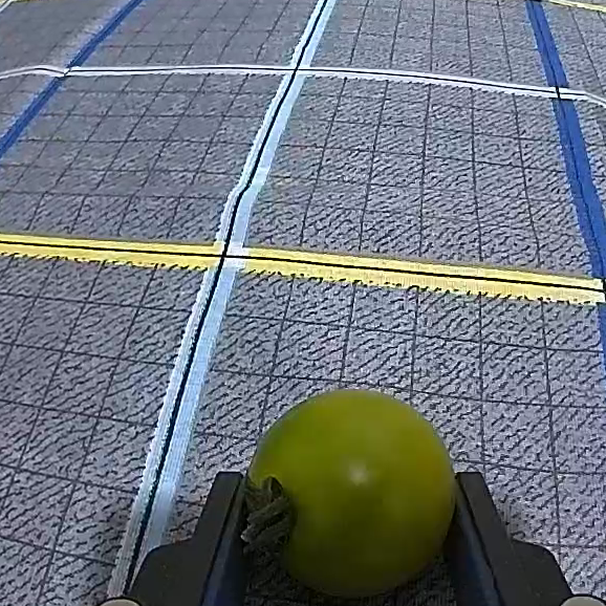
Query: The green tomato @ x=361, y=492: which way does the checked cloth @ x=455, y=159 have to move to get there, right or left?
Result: left
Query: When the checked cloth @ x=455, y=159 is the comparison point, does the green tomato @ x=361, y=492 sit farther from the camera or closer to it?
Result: closer
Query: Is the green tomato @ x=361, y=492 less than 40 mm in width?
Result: yes
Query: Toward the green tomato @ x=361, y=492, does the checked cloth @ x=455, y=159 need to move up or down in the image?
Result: down
